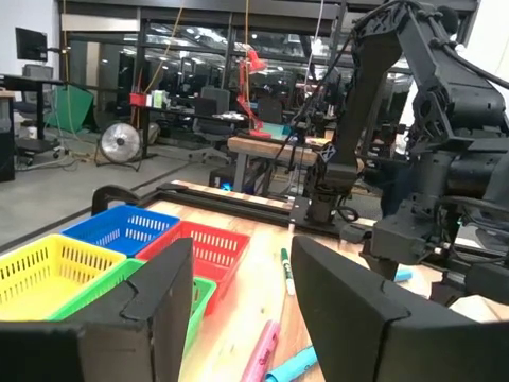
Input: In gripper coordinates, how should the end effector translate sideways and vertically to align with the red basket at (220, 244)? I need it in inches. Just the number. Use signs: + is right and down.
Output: [-0.1, 7.8]
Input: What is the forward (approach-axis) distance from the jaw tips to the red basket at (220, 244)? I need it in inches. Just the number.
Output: 14.8
